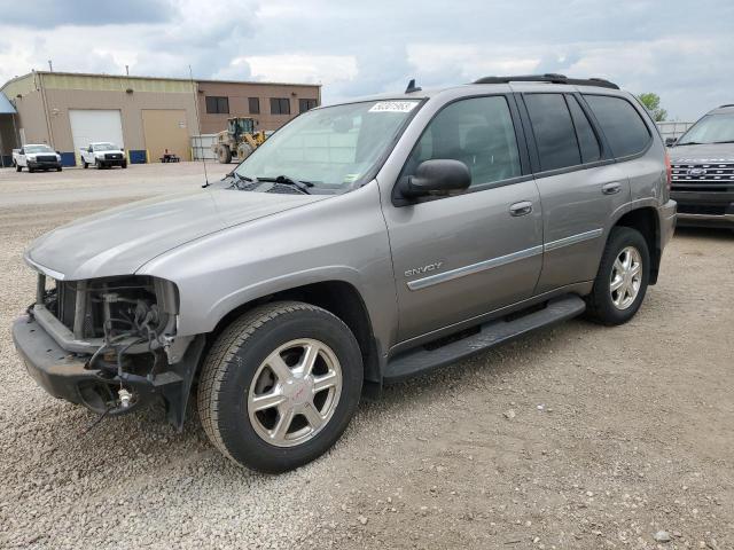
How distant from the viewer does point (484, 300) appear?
3.60 metres

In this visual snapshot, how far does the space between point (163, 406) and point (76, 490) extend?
0.61m

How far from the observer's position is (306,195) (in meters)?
3.11

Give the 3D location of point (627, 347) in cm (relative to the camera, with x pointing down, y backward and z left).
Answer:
(53, -433, -189)

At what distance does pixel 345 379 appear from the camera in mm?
2951

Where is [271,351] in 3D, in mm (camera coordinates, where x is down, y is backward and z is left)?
(338, -2660, 425)

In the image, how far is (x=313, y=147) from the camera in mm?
3701

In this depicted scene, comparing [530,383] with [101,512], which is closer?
[101,512]

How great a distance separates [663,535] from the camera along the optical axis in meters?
2.38

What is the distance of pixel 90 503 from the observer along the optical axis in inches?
105

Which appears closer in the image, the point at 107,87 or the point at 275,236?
the point at 275,236

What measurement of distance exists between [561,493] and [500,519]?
0.35 m

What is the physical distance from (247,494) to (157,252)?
1.16 meters

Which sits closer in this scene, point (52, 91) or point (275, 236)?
point (275, 236)

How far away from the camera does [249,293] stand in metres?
2.58

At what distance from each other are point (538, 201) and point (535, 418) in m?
1.35

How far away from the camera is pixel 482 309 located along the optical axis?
3.64 m

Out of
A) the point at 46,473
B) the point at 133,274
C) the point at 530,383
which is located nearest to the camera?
the point at 133,274

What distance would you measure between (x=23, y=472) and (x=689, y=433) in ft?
11.1

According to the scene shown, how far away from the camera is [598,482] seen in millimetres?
2723

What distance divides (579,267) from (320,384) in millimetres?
2266

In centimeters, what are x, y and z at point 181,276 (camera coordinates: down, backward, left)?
(1, -241, 75)

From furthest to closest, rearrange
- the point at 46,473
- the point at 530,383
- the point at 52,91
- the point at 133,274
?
the point at 52,91 > the point at 530,383 > the point at 46,473 > the point at 133,274
